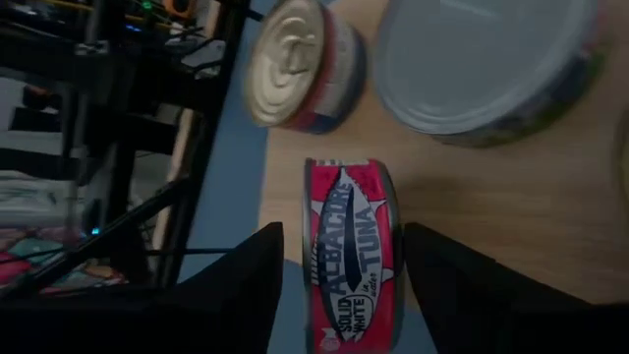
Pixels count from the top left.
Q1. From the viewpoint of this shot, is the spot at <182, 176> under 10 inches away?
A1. no

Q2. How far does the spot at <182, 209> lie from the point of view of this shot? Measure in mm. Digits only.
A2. 512

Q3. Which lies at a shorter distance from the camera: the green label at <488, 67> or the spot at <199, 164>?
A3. green label at <488, 67>

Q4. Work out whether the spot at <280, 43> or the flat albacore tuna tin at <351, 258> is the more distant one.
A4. spot at <280, 43>

